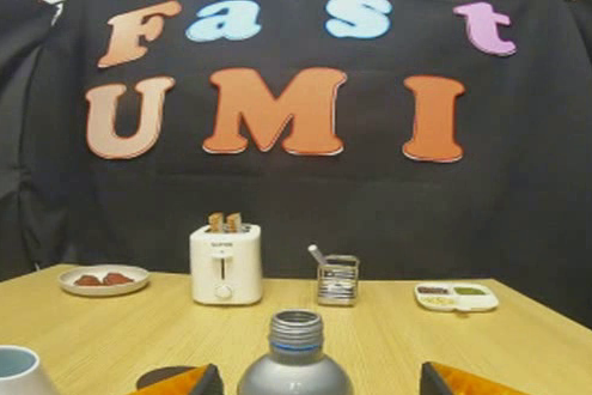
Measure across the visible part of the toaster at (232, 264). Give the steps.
True span ≈ 13.9 cm
Opposite edges: (190, 266), (261, 263)
Apparent span = sqrt((261 - 190)^2 + (266 - 263)^2) = 71 px
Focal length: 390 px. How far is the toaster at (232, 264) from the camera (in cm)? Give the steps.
Depth = focal length * true span / apparent span = 390 * 13.9 / 71 = 76.4 cm
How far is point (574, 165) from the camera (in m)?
0.88
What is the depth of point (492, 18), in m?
0.87
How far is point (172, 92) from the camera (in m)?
0.98
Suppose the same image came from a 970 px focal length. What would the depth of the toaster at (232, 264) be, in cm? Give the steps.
Depth = focal length * true span / apparent span = 970 * 13.9 / 71 = 189.9 cm
